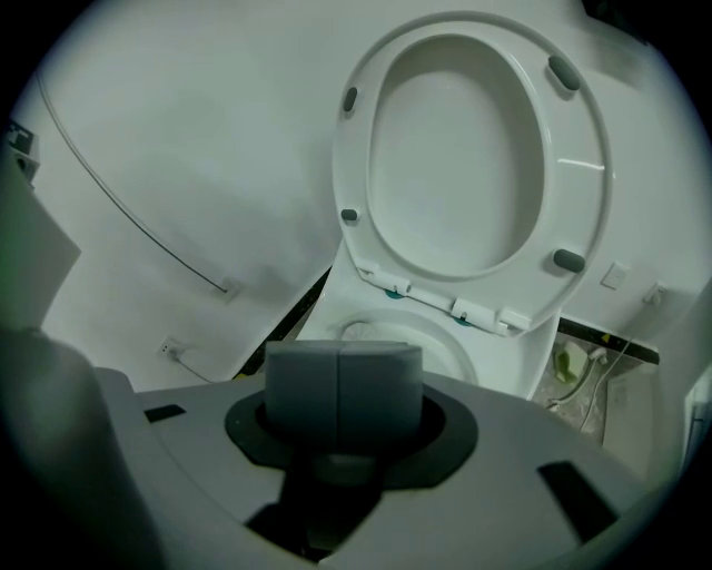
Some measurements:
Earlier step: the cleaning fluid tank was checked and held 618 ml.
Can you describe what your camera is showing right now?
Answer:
A grey gripper is in front of a white toilet with its seat up, between white walls with cables and wall plates.
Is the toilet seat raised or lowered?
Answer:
It is raised.
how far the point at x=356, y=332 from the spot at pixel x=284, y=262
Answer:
approx 557 millimetres
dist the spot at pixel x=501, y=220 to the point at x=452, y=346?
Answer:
Just about 221 millimetres.
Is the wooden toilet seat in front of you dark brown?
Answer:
No, the toilet seat is white and doesn't look wooden.
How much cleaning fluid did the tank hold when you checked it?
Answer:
618 ml
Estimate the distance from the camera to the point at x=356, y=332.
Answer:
It's 379 millimetres away.
